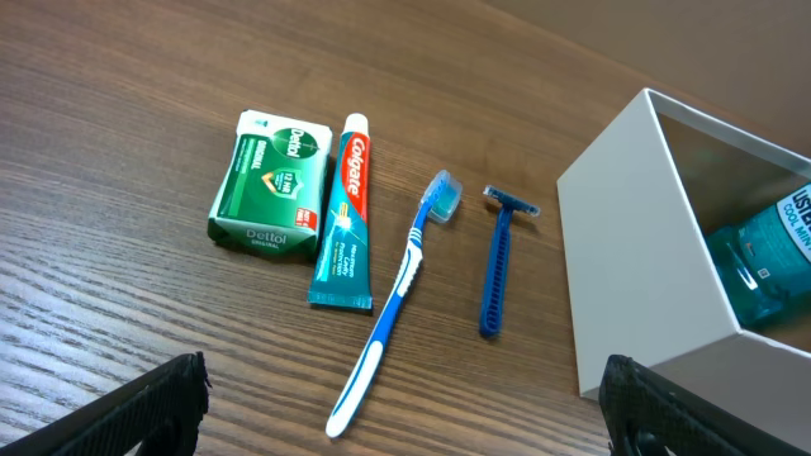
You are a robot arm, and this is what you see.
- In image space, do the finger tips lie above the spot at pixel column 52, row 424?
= Yes.
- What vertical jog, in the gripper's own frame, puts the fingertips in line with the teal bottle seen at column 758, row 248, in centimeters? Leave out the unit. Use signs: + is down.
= 8
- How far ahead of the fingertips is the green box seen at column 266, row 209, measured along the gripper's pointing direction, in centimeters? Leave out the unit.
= 13
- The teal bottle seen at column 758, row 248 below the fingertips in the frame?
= No.
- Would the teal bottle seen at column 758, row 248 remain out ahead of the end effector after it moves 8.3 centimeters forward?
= Yes.
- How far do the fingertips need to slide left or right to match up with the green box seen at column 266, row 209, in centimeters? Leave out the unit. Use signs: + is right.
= -7
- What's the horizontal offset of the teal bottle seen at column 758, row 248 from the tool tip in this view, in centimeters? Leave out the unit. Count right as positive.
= 26
